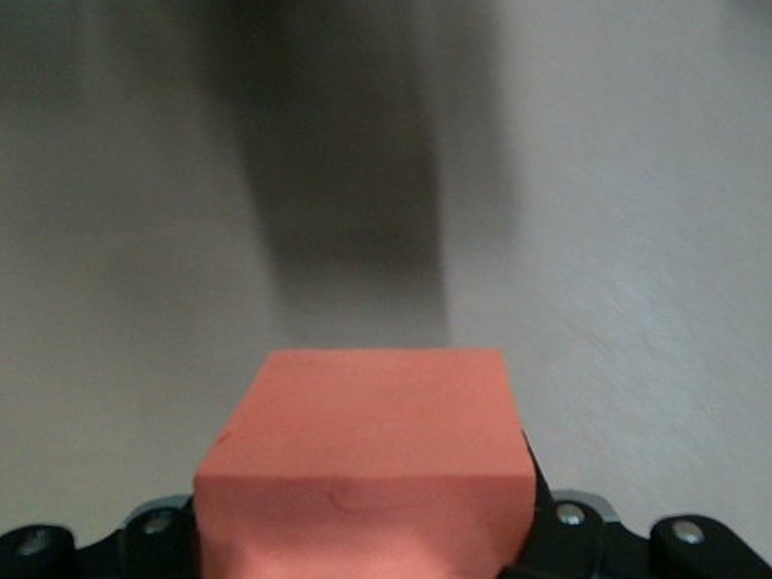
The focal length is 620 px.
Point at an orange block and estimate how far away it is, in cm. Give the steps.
Location: (364, 480)
Endpoints: (195, 478), (533, 478)
Size in pixels = 533 - 195 = 338 px
True size: about 5.9 cm
Depth = focal length * true size / size in pixels = 620 * 5.9 / 338 = 10.8 cm
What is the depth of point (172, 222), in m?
0.255
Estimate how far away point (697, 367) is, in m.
0.244
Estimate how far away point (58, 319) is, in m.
0.270
